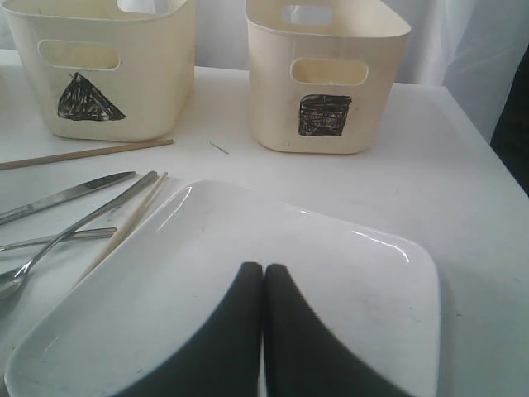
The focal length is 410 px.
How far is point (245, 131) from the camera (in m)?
0.55
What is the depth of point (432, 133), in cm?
56.6
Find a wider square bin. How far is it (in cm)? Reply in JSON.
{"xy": [322, 74], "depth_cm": 54.2}
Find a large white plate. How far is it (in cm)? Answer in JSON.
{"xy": [369, 283], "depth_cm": 33.3}
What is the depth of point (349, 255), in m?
0.36
